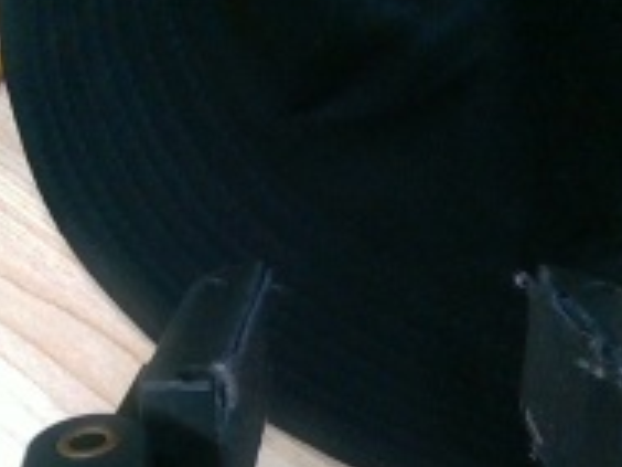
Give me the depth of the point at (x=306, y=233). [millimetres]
218 millimetres

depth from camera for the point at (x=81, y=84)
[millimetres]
234 millimetres

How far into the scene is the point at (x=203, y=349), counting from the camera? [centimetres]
8.0 centimetres

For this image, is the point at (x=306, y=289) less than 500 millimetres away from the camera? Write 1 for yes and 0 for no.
1

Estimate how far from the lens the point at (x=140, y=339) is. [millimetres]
223 millimetres

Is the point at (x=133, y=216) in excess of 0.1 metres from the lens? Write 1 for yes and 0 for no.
1

